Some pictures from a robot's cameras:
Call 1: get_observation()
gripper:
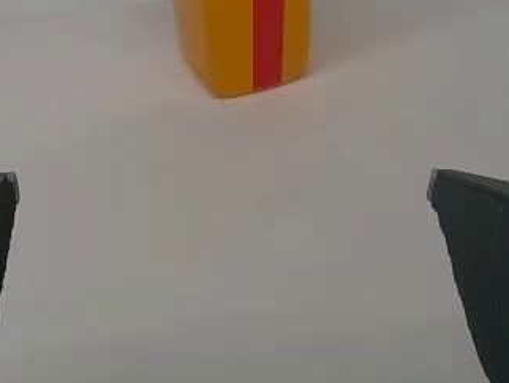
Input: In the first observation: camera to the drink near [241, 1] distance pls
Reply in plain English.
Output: I'd estimate 8.2 inches.
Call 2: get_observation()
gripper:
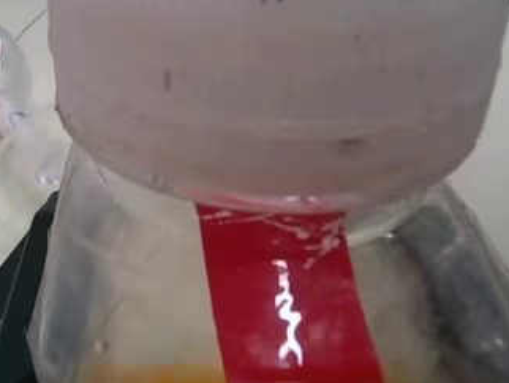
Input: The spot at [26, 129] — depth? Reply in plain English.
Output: 10.8 inches, roughly.
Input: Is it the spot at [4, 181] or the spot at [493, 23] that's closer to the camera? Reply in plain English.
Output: The spot at [493, 23], I think.
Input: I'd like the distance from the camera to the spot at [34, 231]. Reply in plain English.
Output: I'd say 2.8 inches.
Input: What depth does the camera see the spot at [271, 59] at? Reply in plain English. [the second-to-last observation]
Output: That's 9.0 inches.
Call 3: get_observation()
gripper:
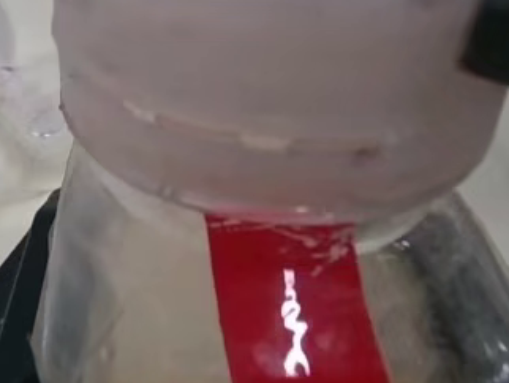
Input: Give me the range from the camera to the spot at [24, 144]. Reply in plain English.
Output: Looks like 10.9 inches.
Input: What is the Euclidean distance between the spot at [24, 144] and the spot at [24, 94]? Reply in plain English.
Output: Straight line: 0.9 inches.
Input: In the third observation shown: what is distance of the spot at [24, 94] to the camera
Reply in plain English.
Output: It's about 10.9 inches away.
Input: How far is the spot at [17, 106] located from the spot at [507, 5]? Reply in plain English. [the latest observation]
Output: That's roughly 9.9 inches.
